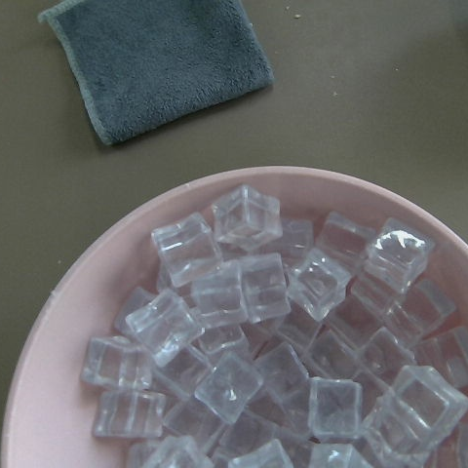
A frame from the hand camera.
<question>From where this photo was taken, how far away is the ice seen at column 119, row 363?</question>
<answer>About 19.7 cm</answer>
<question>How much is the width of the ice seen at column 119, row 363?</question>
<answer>About 2.8 cm</answer>
